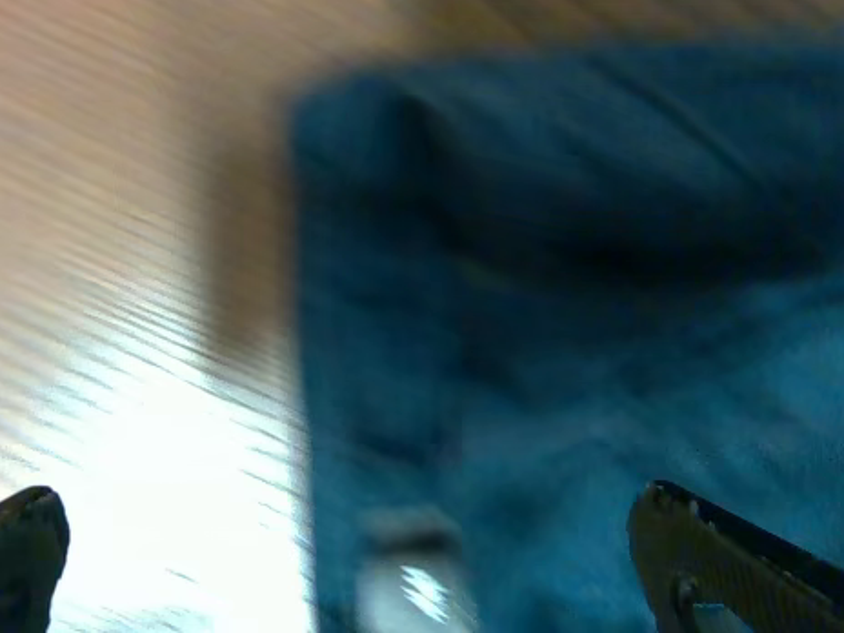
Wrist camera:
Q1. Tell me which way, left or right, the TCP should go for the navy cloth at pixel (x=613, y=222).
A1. right

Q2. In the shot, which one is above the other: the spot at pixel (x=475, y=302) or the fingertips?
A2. The spot at pixel (x=475, y=302).

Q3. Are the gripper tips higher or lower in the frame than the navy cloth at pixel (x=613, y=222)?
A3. Lower.

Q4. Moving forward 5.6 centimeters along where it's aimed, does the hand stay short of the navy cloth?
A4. Yep.

